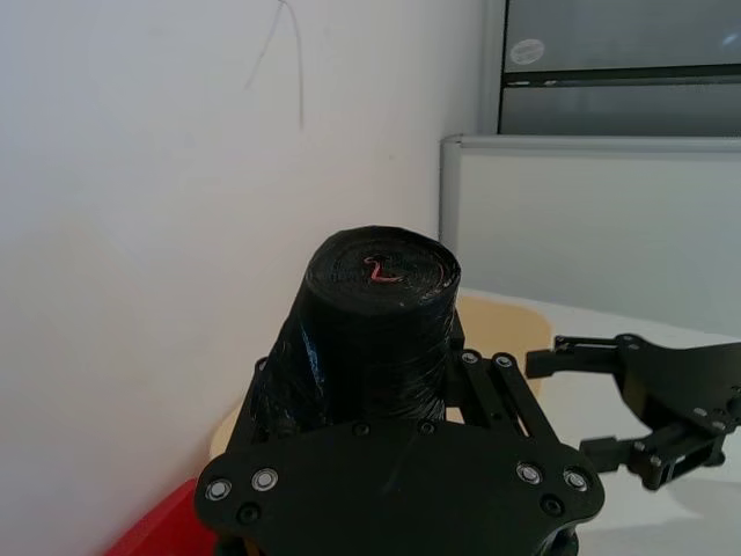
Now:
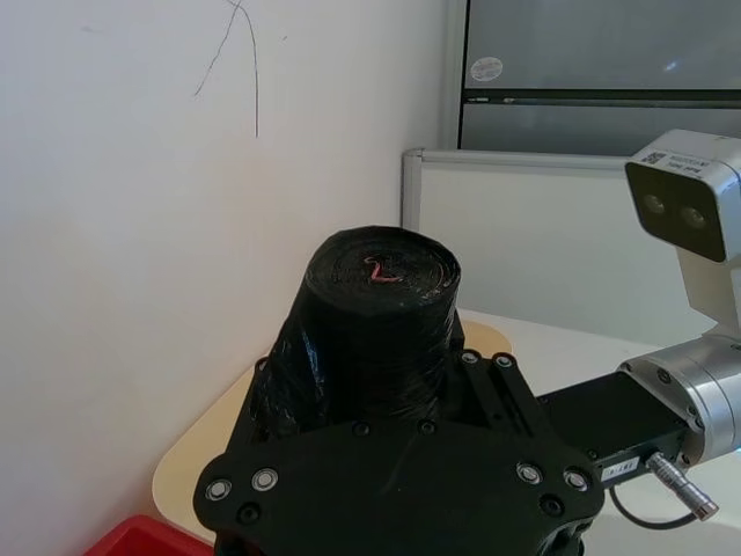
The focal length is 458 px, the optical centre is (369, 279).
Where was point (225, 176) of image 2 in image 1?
[272, 166]
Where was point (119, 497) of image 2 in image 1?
[182, 462]
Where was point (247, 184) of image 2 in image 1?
[292, 173]
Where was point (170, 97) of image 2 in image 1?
[223, 93]
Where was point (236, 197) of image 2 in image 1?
[283, 185]
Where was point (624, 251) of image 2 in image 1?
[672, 235]
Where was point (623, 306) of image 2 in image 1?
[671, 291]
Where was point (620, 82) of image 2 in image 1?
[670, 59]
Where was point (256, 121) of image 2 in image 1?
[300, 112]
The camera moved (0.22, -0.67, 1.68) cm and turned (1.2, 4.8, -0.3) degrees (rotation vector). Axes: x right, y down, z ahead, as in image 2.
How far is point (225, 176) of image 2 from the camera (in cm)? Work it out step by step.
In image 1: (272, 166)
Lens distortion: small
Without the rotation = (272, 166) rotated by (-1.2, -4.8, 0.3) degrees = (232, 173)
Shift in x = 232 - 225 = 7 px, too small to triangulate
Depth by eye: about 41.0 cm
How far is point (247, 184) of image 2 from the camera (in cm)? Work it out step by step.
In image 1: (292, 173)
Lens distortion: small
Without the rotation = (292, 173) rotated by (-1.2, -4.8, 0.3) degrees = (253, 181)
Shift in x = 253 - 247 = 6 px, too small to triangulate
Depth by eye: about 44.1 cm
